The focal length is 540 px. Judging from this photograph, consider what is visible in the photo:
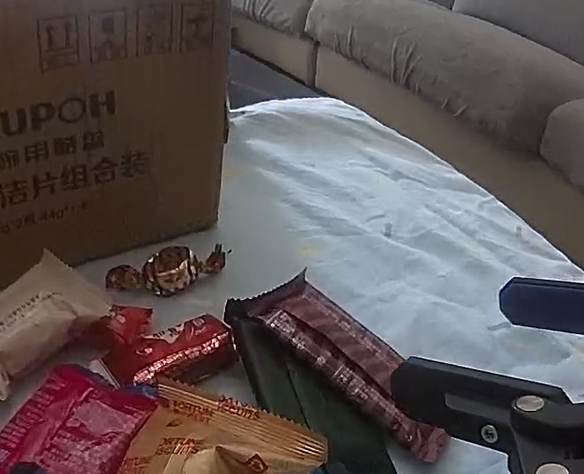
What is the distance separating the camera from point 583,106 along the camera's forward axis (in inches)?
32.50

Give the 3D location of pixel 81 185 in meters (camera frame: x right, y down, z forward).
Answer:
(-0.097, -0.026, 0.239)

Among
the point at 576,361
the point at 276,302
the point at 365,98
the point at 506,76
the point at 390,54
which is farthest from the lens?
the point at 365,98

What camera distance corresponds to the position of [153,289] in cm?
25.2

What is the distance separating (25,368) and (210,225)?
0.468 feet

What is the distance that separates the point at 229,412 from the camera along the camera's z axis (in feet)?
0.532

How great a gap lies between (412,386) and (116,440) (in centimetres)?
9.8

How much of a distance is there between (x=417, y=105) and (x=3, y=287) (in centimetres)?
100.0

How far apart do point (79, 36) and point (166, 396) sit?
148 mm

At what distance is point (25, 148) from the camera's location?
21.2cm

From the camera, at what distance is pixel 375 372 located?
20.8cm

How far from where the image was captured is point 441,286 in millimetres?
293

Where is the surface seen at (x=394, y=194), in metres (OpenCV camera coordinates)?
(0.072, -0.031, 0.375)

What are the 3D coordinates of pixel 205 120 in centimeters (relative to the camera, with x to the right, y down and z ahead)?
(-4.1, -5.8, 26.3)

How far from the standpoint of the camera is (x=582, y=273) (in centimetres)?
33.7

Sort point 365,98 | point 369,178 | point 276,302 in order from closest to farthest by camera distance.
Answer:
point 276,302 → point 369,178 → point 365,98

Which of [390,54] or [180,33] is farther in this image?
[390,54]

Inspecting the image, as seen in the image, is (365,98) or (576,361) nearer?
(576,361)

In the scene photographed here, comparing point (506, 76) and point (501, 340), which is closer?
point (501, 340)

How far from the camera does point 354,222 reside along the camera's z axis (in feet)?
1.097

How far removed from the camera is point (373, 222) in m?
0.341

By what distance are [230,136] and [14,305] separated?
10.10 inches

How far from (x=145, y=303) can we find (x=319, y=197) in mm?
151
